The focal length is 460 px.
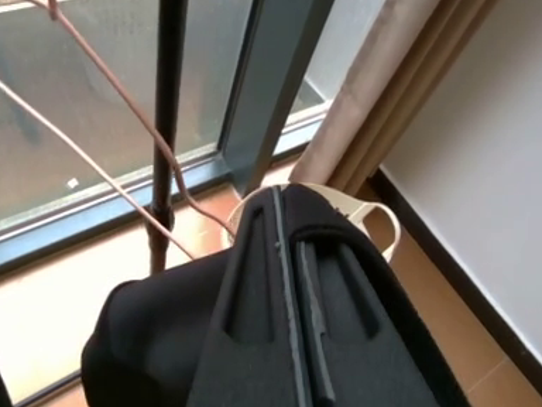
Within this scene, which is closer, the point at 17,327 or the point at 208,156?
the point at 17,327

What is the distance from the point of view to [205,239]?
1.45 meters

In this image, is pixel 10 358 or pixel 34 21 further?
pixel 10 358

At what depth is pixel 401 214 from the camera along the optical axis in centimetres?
166.4

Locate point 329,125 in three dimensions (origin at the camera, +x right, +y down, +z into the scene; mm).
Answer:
(163, -218, 1307)

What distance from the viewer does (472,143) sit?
1.33m

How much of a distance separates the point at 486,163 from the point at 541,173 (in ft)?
0.50

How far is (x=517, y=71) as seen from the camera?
3.797ft

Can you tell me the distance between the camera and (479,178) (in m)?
1.36

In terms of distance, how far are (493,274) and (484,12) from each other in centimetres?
76.7

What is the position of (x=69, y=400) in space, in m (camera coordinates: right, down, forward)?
(-0.502, 0.492, 1.104)

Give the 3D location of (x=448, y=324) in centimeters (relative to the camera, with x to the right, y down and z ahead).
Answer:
(57.0, 39.0, 148.8)

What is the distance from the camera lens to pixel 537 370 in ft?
4.55

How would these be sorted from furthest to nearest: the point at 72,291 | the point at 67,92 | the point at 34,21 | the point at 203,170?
the point at 203,170
the point at 72,291
the point at 67,92
the point at 34,21

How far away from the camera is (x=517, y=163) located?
124.3cm

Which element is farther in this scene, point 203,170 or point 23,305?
point 203,170

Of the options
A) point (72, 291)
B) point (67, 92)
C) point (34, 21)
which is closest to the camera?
point (34, 21)

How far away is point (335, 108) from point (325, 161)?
0.581ft

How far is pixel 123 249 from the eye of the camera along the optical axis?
1.36m

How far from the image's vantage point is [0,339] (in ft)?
3.74

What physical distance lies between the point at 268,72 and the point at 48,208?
2.392 feet

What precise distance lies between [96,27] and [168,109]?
641mm

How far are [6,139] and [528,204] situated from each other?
4.320 feet
